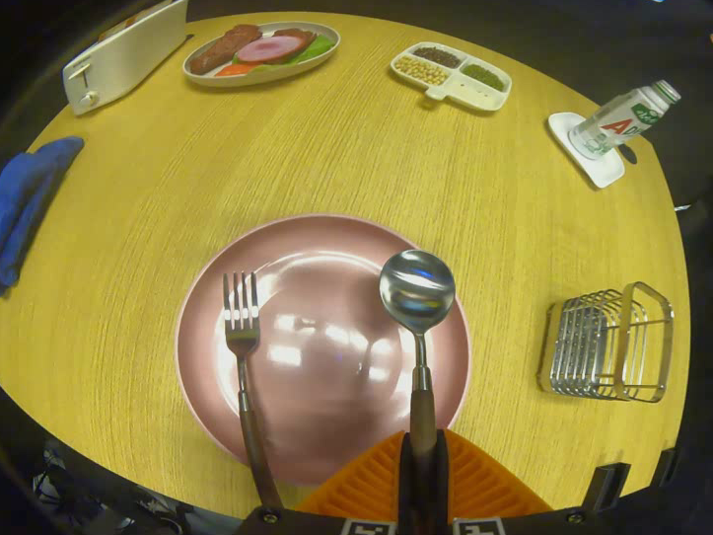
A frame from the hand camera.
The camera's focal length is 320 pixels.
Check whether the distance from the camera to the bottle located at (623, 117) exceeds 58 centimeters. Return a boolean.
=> False
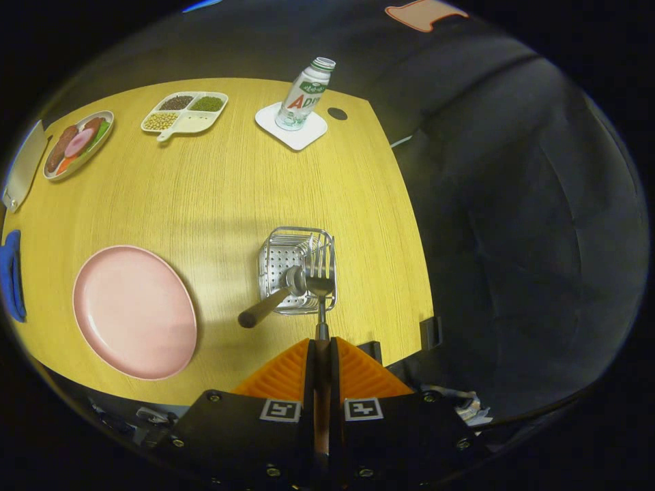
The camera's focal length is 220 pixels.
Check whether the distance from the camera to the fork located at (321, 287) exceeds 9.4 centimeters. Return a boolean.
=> True
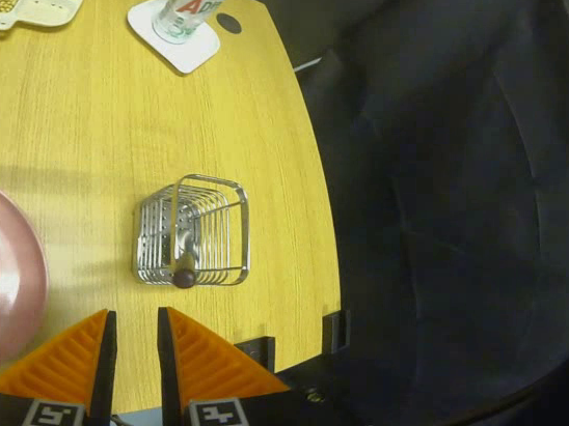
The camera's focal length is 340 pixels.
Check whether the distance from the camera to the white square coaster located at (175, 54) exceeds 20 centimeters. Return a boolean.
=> True
